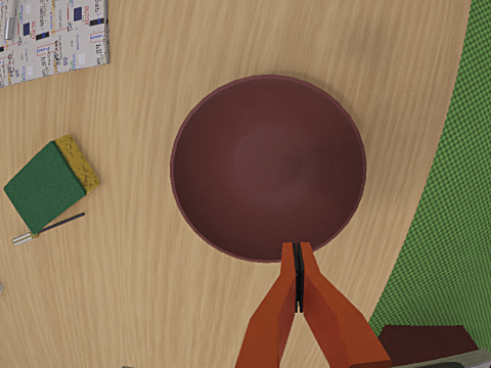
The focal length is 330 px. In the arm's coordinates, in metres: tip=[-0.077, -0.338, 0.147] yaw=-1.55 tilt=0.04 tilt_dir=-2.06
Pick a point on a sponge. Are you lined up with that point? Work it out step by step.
Sponge: at (50, 183)
Going straight down, the gripper lands at: (278, 167)
Offset right in the picture ~ -0.223 m
Offset up in the picture ~ 0.001 m
Picture right, in the arm's axes = (cos(yaw), sin(yaw)) = (cos(-1.55), sin(-1.55)) = (0.021, -1.000)
Picture up, in the arm's axes = (-sin(yaw), cos(yaw)) = (1.000, 0.021)
Move = offset right * picture right + offset up * picture up = -0.223 * (0.021, -1.000) + 0.001 * (1.000, 0.021) = (-0.004, 0.223) m
Target = tip + move = (-0.077, -0.338) + (-0.004, 0.223) = (-0.081, -0.115) m
Length of the move = sqrt((-0.004)**2 + 0.223**2) = 0.223 m
Lined up (within 0.02 m)? 0.223 >= 0.02, so no
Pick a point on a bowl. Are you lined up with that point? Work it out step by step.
Bowl: at (267, 167)
Going straight down, the gripper lands at: (278, 167)
Offset right in the picture ~ -0.010 m
Offset up in the picture ~ 0.000 m
Picture right, in the arm's axes = (cos(yaw), sin(yaw)) = (cos(-1.55), sin(-1.55)) = (0.021, -1.000)
Picture up, in the arm's axes = (-sin(yaw), cos(yaw)) = (1.000, 0.021)
Move = offset right * picture right + offset up * picture up = -0.010 * (0.021, -1.000) + 0.000 * (1.000, 0.021) = (0.000, 0.010) m
Target = tip + move = (-0.077, -0.338) + (0.000, 0.010) = (-0.077, -0.328) m
Length of the move = sqrt(0.000**2 + 0.010**2) = 0.010 m
Lined up (within 0.02 m)? 0.010 < 0.02, so yes
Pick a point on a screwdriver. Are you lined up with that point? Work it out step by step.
Screwdriver: at (30, 237)
Going straight down, the gripper lands at: (278, 167)
Offset right in the picture ~ -0.300 m
Offset up in the picture ~ -0.075 m
Picture right, in the arm's axes = (cos(yaw), sin(yaw)) = (cos(-1.55), sin(-1.55)) = (0.021, -1.000)
Picture up, in the arm's axes = (-sin(yaw), cos(yaw)) = (1.000, 0.021)
Move = offset right * picture right + offset up * picture up = -0.300 * (0.021, -1.000) + (-0.075) * (1.000, 0.021) = (-0.081, 0.298) m
Target = tip + move = (-0.077, -0.338) + (-0.081, 0.298) = (-0.158, -0.040) m
Length of the move = sqrt((-0.081)**2 + 0.298**2) = 0.309 m
Lined up (within 0.02 m)? 0.309 >= 0.02, so no
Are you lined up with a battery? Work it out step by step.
Battery: at (9, 19)
Going straight down, the gripper lands at: (278, 167)
Offset right in the picture ~ -0.273 m
Offset up in the picture ~ 0.173 m
Picture right, in the arm's axes = (cos(yaw), sin(yaw)) = (cos(-1.55), sin(-1.55)) = (0.021, -1.000)
Picture up, in the arm's axes = (-sin(yaw), cos(yaw)) = (1.000, 0.021)
Move = offset right * picture right + offset up * picture up = -0.273 * (0.021, -1.000) + 0.173 * (1.000, 0.021) = (0.167, 0.277) m
Target = tip + move = (-0.077, -0.338) + (0.167, 0.277) = (0.090, -0.061) m
Length of the move = sqrt(0.167**2 + 0.277**2) = 0.323 m
Lined up (within 0.02 m)? 0.323 >= 0.02, so no
